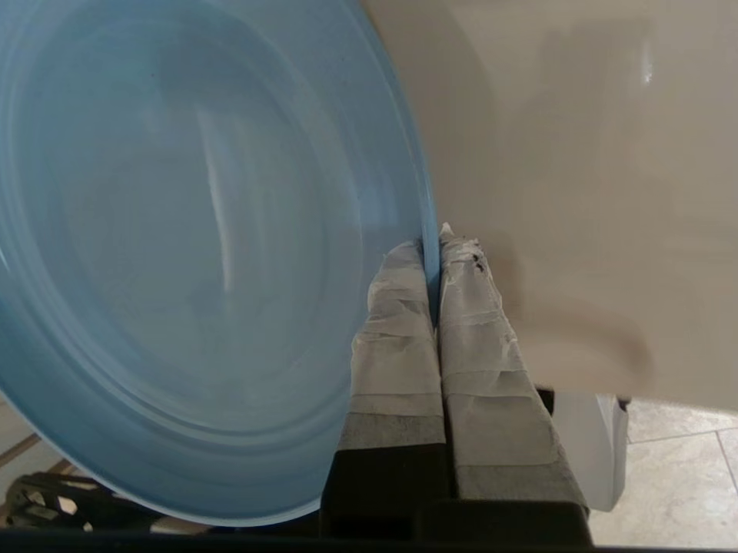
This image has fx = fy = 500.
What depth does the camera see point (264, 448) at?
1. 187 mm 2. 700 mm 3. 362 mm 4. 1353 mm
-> 1
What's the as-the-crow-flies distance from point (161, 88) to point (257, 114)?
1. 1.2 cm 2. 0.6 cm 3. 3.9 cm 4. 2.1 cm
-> 3
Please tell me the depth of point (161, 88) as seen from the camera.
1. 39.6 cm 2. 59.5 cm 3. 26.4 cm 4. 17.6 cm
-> 4
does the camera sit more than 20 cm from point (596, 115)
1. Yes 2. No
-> 2
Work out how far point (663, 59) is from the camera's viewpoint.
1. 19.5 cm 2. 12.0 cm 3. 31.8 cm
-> 2
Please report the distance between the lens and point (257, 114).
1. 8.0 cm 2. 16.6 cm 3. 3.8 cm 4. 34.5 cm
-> 2
